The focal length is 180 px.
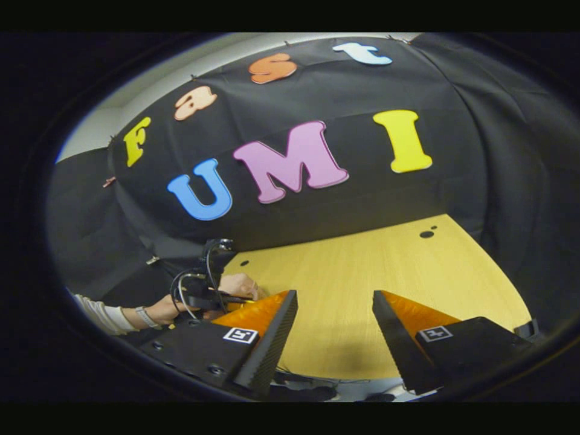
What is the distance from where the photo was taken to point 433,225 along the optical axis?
1.850 feet

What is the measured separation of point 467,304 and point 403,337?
1.319 ft

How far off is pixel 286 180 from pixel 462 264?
70.0 cm

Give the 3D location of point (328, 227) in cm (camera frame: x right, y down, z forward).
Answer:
(16.7, 4.8, 77.6)

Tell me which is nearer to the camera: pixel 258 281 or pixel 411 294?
pixel 411 294

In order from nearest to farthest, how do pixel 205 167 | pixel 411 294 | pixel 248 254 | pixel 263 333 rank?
pixel 263 333 → pixel 411 294 → pixel 205 167 → pixel 248 254

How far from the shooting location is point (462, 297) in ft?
0.776

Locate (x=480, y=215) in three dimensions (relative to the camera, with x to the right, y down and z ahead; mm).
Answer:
(949, -47, 524)

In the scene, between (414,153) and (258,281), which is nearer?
(414,153)

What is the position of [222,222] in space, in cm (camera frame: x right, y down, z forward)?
(-34.6, 1.9, 87.9)

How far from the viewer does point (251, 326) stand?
0.290 feet

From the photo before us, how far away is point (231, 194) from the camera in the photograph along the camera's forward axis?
778 millimetres

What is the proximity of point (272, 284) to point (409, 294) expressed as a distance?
0.492 m

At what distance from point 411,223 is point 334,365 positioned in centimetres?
67.6

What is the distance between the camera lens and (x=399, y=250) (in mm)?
536

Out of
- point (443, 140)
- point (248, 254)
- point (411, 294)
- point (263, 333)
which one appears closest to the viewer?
point (263, 333)

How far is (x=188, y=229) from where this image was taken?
91.6 cm

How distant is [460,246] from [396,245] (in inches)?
9.84

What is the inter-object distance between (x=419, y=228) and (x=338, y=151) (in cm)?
46.4

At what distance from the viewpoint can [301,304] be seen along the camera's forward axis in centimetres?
50.3

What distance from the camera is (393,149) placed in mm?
532

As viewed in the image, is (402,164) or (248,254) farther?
(248,254)

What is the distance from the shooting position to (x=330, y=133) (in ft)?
1.836
